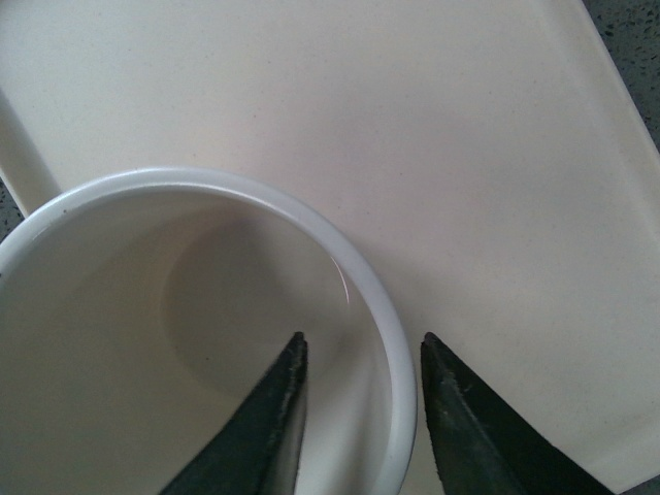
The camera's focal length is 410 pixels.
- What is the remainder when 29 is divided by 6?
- The remainder is 5 when 29 is divided by 6.
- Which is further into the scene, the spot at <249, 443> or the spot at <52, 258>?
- The spot at <52, 258>
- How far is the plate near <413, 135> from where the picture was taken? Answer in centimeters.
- 16 cm
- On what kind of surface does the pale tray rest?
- The pale tray rests on a dark, speckled surface.
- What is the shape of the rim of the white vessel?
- Round
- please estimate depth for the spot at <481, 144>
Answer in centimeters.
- 16 cm
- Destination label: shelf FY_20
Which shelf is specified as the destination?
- Shelf FY_20
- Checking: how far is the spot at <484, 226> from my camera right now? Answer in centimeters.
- 16 cm
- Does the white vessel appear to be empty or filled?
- Empty
